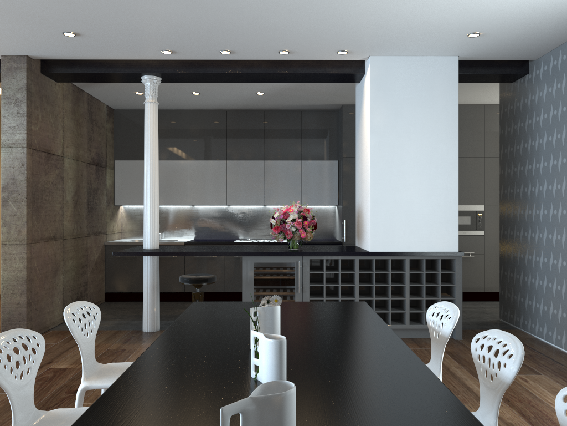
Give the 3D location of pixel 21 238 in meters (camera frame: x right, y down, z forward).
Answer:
(-2.75, 0.27, 5.14)

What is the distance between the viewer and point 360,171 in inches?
227

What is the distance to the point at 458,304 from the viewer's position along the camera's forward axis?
5222 mm

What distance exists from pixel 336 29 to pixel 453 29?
3.48 ft

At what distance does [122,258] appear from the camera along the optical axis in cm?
742

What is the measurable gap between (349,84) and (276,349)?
5.16 m

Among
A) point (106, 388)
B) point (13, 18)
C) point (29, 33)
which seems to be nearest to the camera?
point (106, 388)

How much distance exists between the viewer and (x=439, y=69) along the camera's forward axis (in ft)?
17.0

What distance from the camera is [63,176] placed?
6.01m

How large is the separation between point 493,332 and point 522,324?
13.0ft

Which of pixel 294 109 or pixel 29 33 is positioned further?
pixel 294 109

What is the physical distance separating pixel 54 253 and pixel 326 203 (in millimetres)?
4014

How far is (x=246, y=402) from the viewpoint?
1.19 meters

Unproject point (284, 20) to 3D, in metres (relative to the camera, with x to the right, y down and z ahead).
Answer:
(0.01, -1.65, 4.22)

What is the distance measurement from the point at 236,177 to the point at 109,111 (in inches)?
86.9

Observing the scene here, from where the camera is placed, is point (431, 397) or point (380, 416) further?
point (431, 397)

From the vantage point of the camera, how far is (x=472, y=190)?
744cm

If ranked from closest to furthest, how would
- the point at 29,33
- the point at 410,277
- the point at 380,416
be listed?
1. the point at 380,416
2. the point at 29,33
3. the point at 410,277

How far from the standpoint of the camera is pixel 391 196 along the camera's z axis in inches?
204

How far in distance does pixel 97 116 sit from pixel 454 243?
5.19 meters

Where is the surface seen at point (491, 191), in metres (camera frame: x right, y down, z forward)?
(3.16, -0.33, 7.44)

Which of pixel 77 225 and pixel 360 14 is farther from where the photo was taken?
pixel 77 225

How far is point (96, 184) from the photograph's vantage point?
23.3 feet
